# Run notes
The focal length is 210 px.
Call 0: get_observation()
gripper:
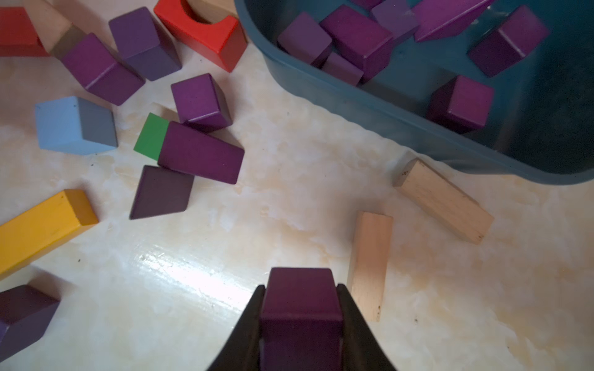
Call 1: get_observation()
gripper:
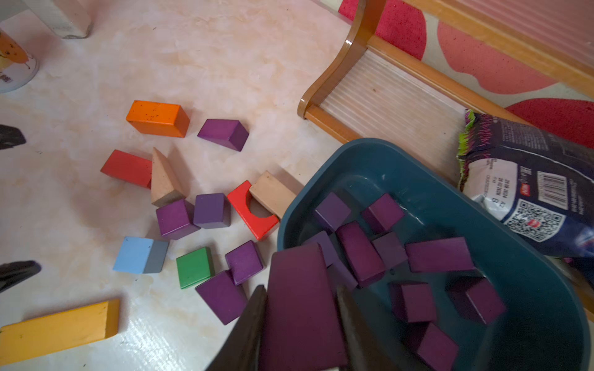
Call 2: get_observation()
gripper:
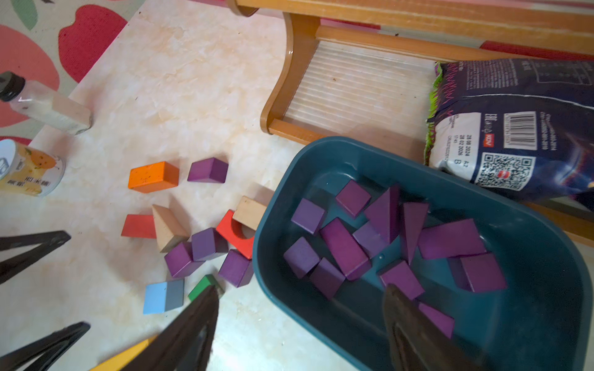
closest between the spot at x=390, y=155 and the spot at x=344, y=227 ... the spot at x=390, y=155
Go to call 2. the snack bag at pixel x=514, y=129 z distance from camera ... 177 millimetres
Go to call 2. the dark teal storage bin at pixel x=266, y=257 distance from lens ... 215 millimetres
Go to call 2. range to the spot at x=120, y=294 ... 284 millimetres
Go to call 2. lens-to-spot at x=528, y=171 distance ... 164 millimetres
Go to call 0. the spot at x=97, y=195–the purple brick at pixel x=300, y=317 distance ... 196 millimetres
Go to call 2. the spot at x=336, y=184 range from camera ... 267 millimetres
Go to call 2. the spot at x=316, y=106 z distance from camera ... 314 millimetres
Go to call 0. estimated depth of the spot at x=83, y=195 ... 166 millimetres
